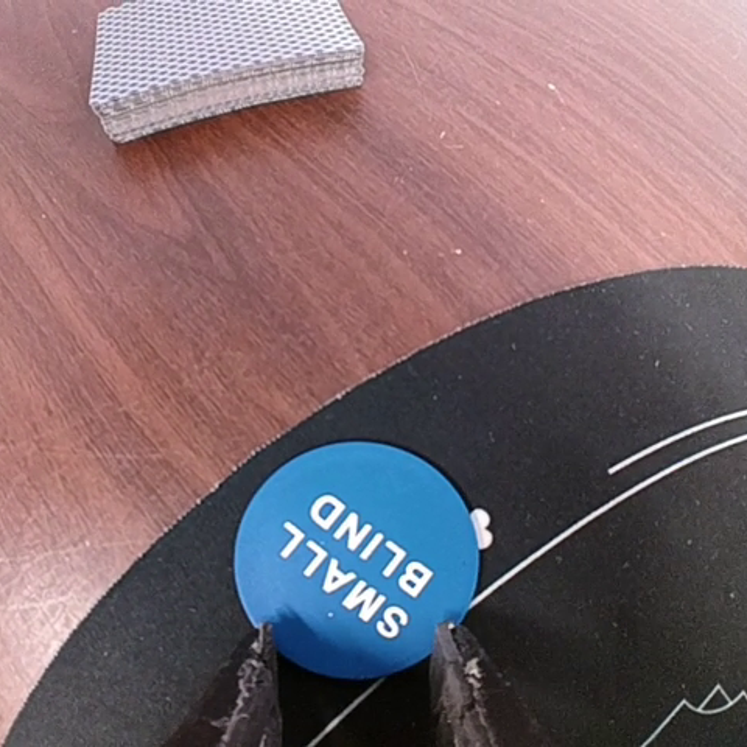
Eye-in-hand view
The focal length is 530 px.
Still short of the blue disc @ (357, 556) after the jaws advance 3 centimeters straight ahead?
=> nope
